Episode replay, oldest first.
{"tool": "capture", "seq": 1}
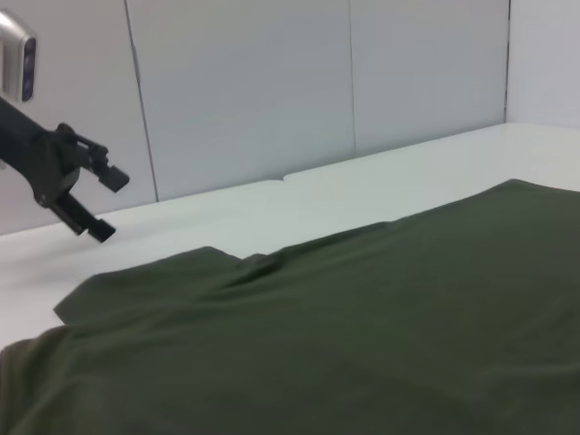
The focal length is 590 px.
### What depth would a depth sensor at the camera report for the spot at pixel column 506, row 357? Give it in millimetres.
413 millimetres

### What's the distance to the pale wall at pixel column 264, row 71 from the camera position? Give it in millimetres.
968 millimetres

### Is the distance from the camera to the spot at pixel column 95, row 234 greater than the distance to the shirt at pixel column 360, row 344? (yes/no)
yes

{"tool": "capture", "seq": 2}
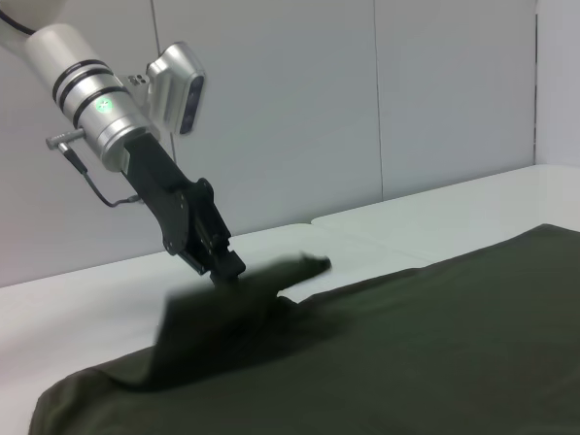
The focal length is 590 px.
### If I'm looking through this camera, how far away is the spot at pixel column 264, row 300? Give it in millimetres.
579 millimetres

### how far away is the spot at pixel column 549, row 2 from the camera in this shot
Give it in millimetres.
1163 millimetres

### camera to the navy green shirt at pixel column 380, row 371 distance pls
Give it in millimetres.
478 millimetres

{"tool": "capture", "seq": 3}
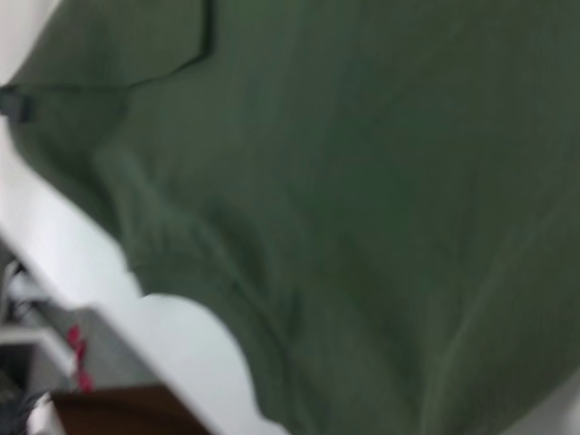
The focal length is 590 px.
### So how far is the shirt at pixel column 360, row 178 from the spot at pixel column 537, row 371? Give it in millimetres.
114 millimetres

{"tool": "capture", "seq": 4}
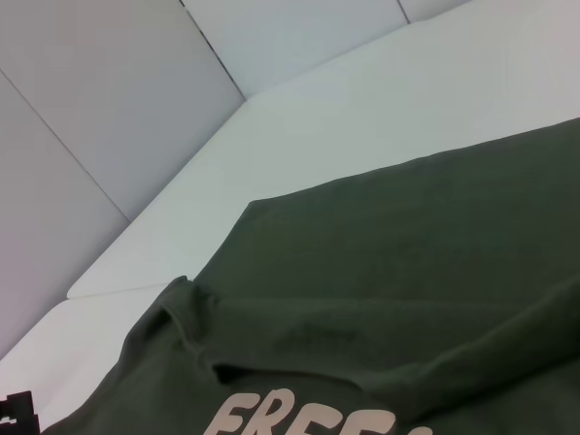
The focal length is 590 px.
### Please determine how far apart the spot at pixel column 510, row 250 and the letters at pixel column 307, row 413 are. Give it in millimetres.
173 millimetres

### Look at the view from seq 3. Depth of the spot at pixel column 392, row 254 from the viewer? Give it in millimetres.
265 millimetres

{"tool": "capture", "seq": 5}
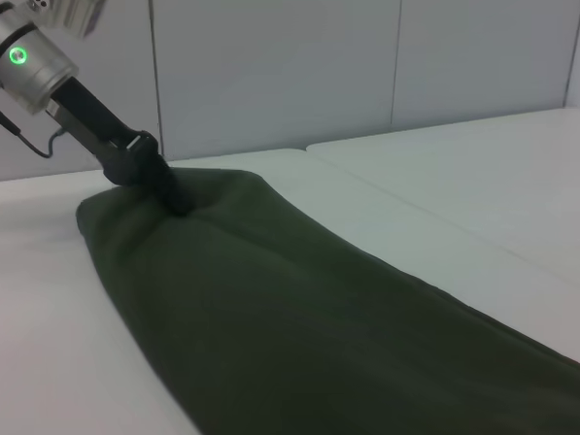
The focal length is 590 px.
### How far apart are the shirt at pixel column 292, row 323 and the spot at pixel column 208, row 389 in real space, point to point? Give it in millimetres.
91 millimetres

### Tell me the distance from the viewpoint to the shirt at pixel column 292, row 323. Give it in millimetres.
429 millimetres

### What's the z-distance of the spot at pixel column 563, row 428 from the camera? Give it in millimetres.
333 millimetres

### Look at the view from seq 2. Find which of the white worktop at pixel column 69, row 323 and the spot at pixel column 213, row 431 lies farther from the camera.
the white worktop at pixel column 69, row 323

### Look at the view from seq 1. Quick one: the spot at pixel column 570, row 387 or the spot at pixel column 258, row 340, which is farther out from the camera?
the spot at pixel column 258, row 340

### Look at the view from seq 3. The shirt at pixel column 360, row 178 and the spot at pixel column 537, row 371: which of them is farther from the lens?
the shirt at pixel column 360, row 178

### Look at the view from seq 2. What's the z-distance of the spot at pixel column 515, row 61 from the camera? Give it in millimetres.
1195 millimetres

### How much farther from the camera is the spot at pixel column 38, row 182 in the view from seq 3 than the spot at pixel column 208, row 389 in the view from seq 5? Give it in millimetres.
195 millimetres

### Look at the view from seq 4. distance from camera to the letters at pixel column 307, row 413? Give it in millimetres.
381 millimetres

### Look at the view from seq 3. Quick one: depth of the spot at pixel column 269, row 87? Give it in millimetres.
335 millimetres

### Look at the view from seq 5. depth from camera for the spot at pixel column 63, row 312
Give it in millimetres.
451 millimetres

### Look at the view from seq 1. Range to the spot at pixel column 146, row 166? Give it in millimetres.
898 millimetres

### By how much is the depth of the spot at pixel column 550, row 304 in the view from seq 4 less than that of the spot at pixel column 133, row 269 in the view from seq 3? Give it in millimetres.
107 millimetres

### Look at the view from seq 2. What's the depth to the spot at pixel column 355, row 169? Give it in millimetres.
1064 millimetres

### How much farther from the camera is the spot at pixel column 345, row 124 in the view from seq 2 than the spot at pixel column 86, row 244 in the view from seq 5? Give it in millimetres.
471 millimetres

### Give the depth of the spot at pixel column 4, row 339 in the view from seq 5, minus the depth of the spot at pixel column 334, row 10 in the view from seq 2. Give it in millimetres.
-569 millimetres

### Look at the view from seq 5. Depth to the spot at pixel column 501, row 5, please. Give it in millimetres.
1002 millimetres

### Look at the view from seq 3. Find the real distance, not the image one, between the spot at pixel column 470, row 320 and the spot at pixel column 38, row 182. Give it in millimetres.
451 millimetres

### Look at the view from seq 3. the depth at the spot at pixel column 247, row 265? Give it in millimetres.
326 millimetres

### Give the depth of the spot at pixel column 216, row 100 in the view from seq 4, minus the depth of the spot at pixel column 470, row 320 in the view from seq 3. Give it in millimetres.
965 millimetres

